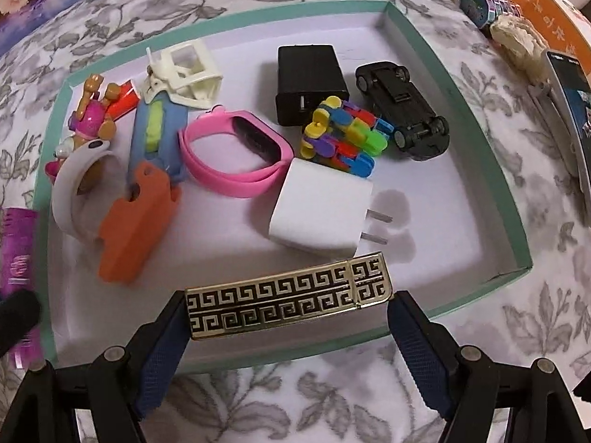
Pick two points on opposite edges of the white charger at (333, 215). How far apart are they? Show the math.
Real span ≈ 4.2 cm
Endpoints: (321, 255), (347, 173)
Apparent span = sqrt((347 - 321)^2 + (255 - 173)^2) = 86 px
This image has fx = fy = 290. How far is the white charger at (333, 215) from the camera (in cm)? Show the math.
Distance = focal length * real span / apparent span = 290 * 4.2 / 86 = 14.2 cm
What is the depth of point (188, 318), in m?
0.10
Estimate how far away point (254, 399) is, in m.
0.14
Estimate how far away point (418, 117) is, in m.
0.15
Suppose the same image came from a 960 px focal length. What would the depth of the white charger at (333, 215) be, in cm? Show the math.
Distance = focal length * real span / apparent span = 960 * 4.2 / 86 = 46.9 cm
